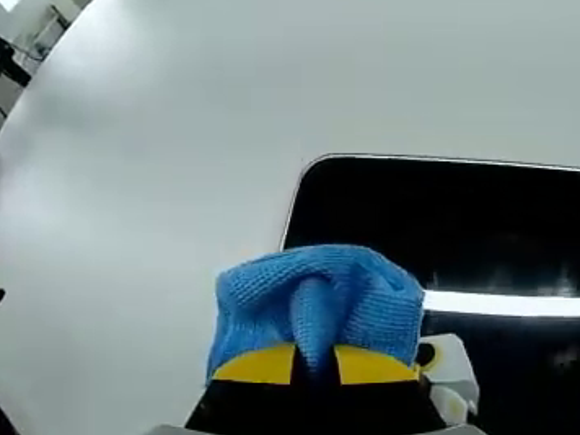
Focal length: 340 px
Could you check which is nearer to the camera, the white round table @ column 246, row 74 or the spot at column 219, row 373? -> the spot at column 219, row 373
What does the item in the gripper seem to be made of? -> Soft textured fabric
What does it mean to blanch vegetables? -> Boil briefly, then chill in ice water
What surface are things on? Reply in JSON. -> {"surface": "table", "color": "white", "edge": "curved"}
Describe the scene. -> A gripper with yellow-and-black fingers holds a bunched blue cloth over a pale table with a curved edge. To the right is a flat, glossy black panel with a rounded corner, reflecting a bright strip of light. Some blurry background clutter shows at the top left.
